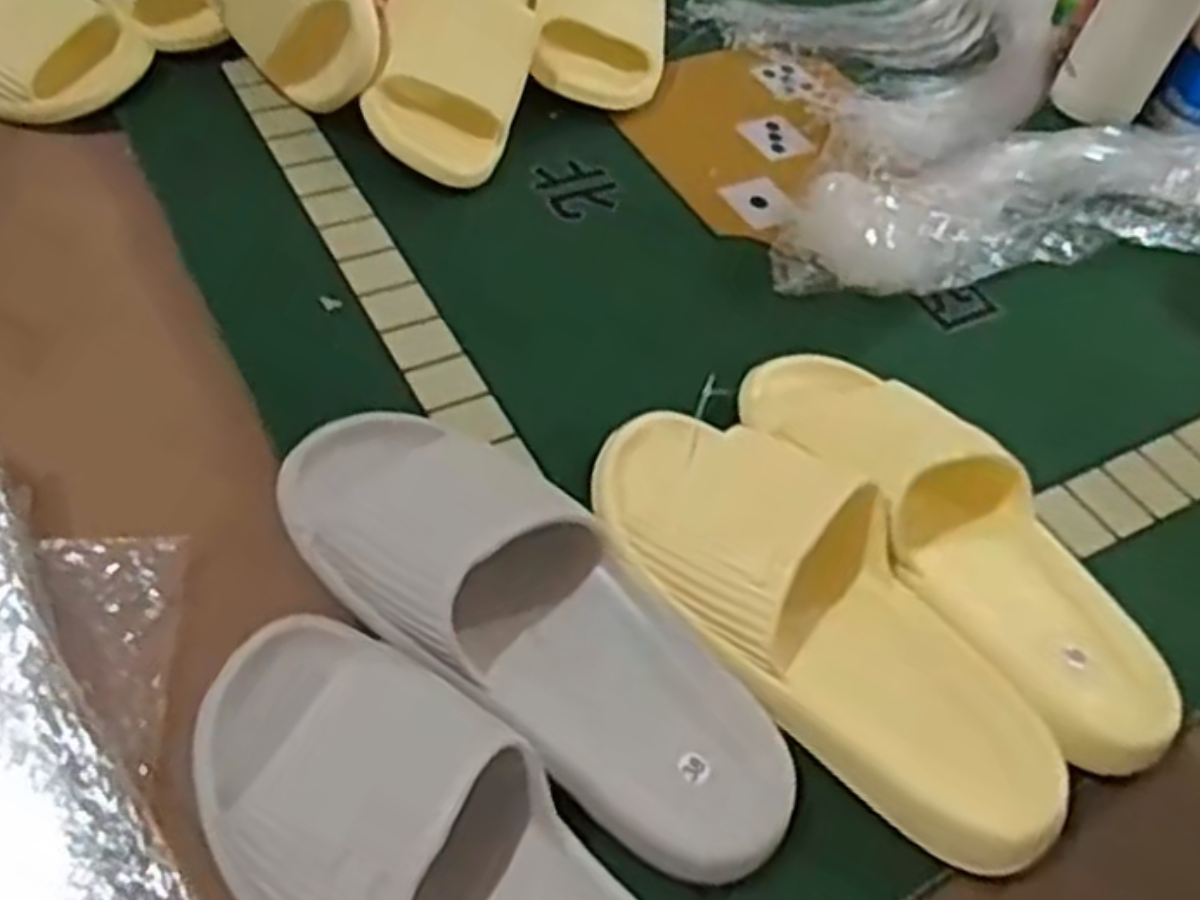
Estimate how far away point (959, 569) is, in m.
0.52
